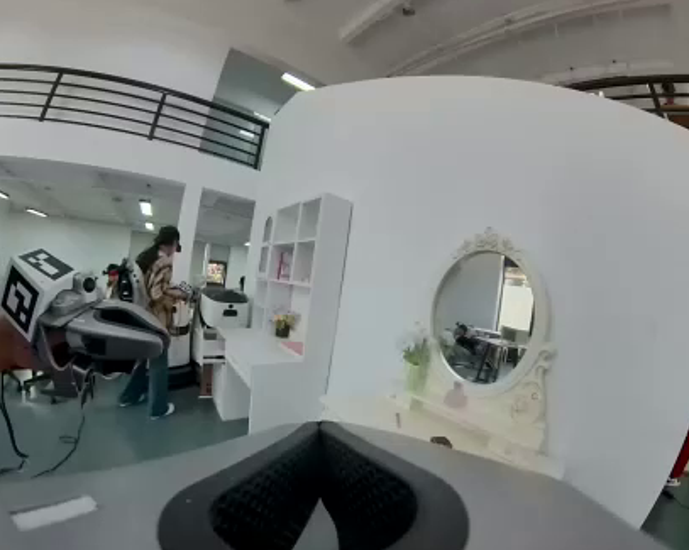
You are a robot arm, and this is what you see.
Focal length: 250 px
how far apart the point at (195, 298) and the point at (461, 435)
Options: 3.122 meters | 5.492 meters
3.122 meters
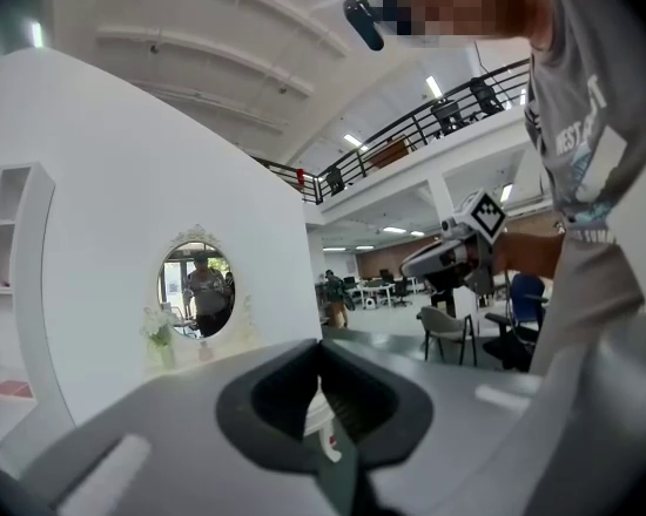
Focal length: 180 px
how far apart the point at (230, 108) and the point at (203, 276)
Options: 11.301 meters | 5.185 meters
5.185 meters
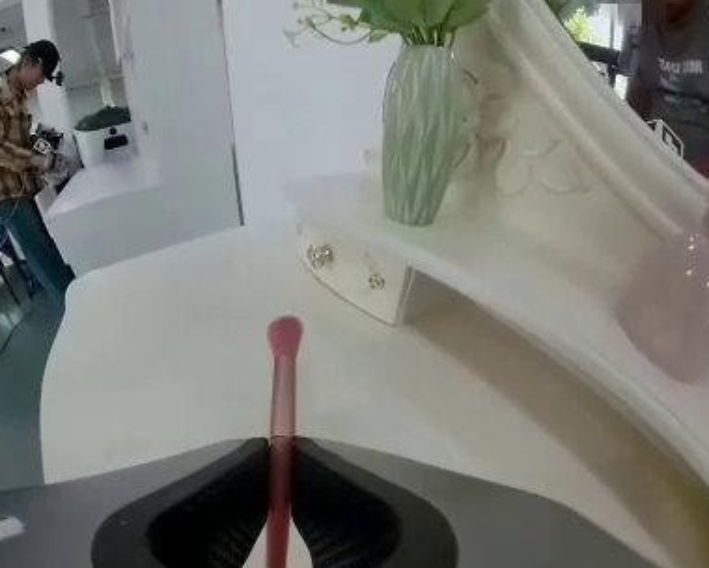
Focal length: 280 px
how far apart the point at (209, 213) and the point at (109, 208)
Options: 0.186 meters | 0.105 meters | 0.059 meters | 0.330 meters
0.330 meters
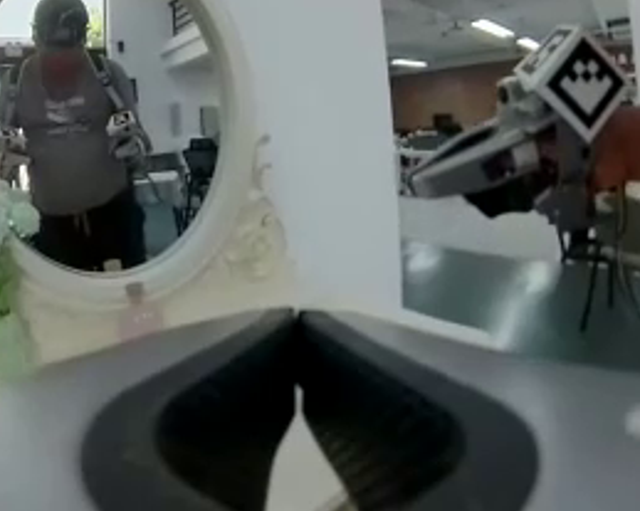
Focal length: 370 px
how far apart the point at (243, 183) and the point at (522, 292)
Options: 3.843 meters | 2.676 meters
2.676 meters
